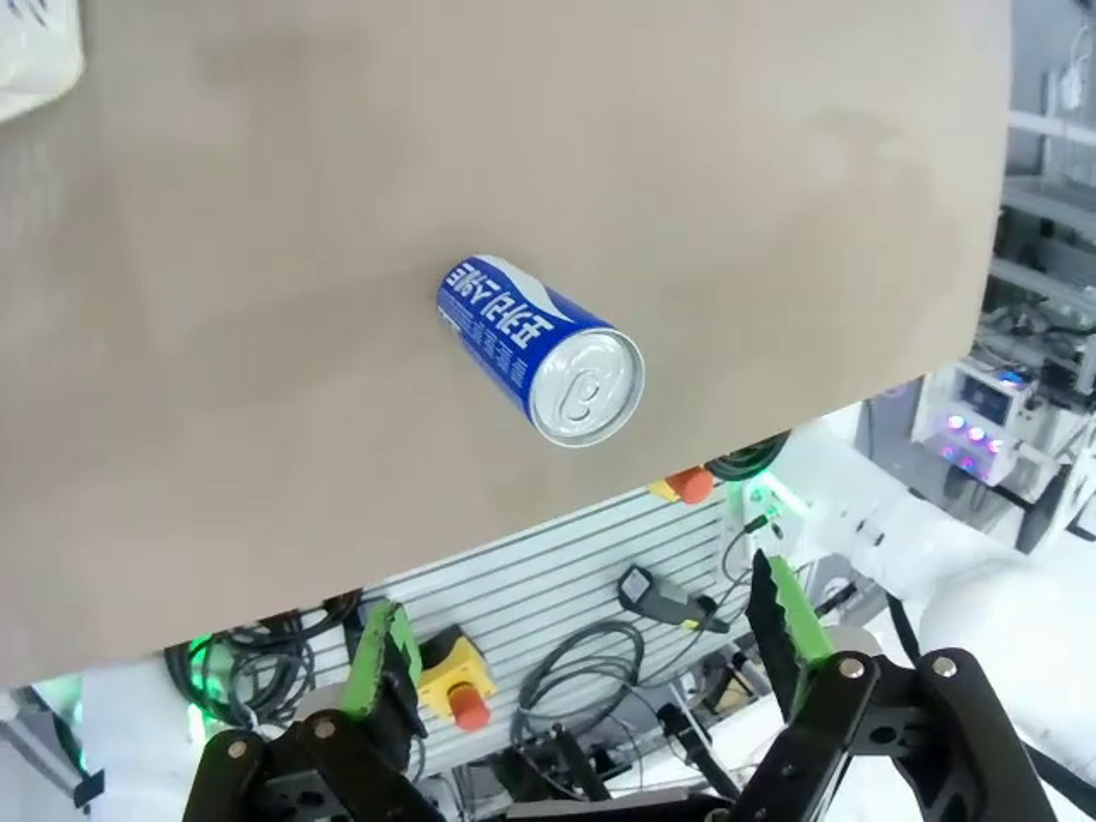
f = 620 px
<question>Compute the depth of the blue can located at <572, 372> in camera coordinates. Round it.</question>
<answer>24 centimetres</answer>
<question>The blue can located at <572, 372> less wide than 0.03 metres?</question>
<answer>nope</answer>
